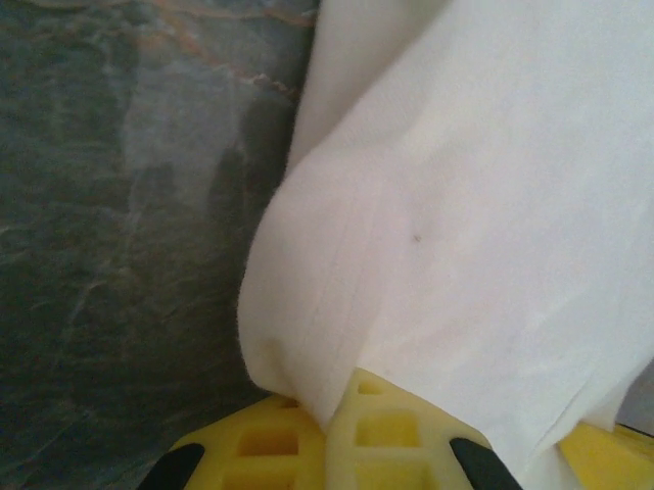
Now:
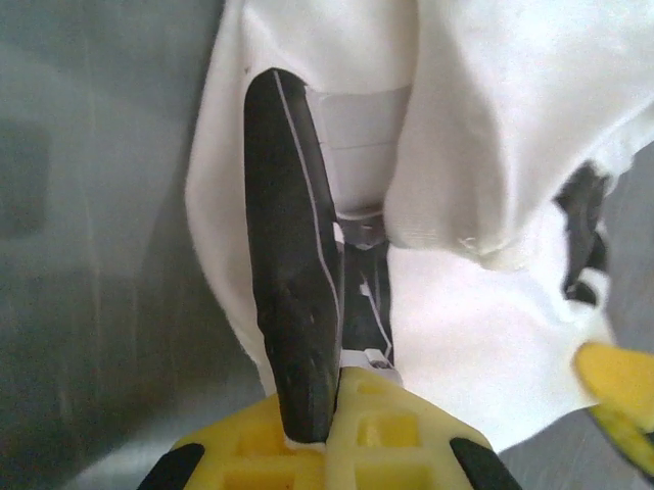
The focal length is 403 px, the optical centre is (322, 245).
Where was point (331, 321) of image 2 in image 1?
moved
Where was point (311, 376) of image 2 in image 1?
moved
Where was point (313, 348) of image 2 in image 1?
moved
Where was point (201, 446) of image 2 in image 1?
on the gripper
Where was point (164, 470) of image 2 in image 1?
on the gripper
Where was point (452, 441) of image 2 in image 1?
on the gripper
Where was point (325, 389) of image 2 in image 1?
on the gripper
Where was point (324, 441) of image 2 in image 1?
on the gripper
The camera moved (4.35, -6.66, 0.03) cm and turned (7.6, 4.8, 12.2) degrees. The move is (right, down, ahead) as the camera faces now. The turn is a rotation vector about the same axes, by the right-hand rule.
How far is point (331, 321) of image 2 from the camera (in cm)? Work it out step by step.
Same point in image 1: it moved, so can't triangulate
Depth by eye ≈ 7.5 cm
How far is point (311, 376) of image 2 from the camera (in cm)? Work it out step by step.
Same point in image 1: it moved, so can't triangulate
Depth by eye ≈ 6.7 cm
